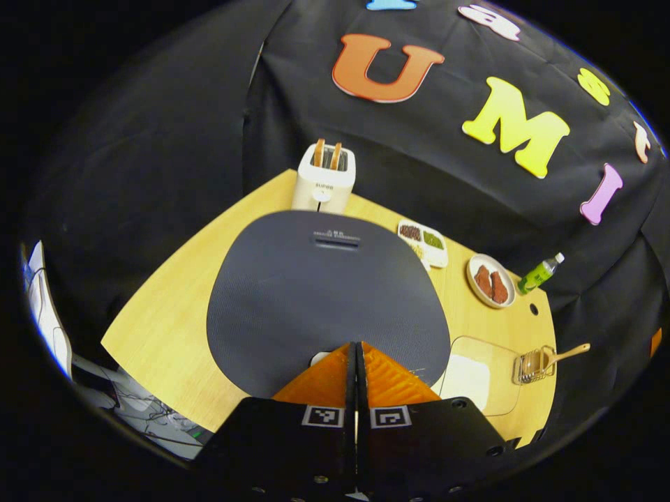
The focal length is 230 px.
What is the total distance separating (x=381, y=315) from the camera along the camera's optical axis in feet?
0.58

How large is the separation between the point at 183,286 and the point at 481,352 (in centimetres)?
63.3

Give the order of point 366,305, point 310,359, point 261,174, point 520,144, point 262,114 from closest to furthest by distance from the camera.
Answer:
1. point 310,359
2. point 366,305
3. point 520,144
4. point 262,114
5. point 261,174

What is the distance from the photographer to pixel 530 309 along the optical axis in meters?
0.49

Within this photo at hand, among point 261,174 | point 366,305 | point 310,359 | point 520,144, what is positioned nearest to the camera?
point 310,359

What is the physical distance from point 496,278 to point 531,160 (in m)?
0.45

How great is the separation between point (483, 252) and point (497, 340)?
1.390ft

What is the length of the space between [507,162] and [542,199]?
195 millimetres

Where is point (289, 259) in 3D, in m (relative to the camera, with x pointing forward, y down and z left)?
(0.198, 0.008, 0.041)

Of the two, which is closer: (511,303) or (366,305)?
(366,305)

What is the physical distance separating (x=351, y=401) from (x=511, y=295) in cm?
62.6

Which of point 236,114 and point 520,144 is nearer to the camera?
point 520,144

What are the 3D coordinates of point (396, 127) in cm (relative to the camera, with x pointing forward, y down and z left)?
(54.5, -41.8, -17.0)

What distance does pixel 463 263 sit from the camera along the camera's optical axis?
1.824ft

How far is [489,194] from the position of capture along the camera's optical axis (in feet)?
1.85

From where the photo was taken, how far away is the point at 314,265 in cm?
19.8

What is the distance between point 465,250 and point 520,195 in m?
0.30

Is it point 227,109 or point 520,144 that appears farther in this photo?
point 227,109

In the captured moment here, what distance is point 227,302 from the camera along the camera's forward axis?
0.16 m

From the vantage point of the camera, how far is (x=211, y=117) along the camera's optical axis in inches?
20.46

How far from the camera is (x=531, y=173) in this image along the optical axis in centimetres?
45.4

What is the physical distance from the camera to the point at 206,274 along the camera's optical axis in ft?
1.27

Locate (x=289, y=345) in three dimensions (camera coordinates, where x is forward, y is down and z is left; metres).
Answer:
(0.148, 0.078, 0.035)
